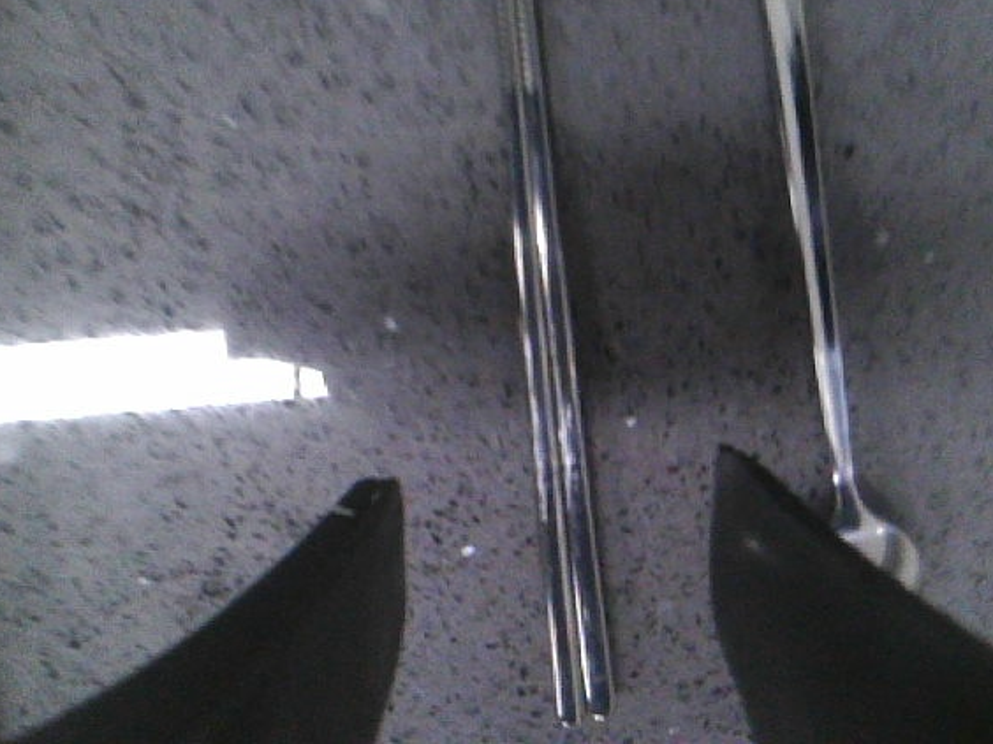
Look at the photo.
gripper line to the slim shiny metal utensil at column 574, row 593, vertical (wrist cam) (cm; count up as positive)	-6
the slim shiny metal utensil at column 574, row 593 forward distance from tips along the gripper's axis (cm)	7
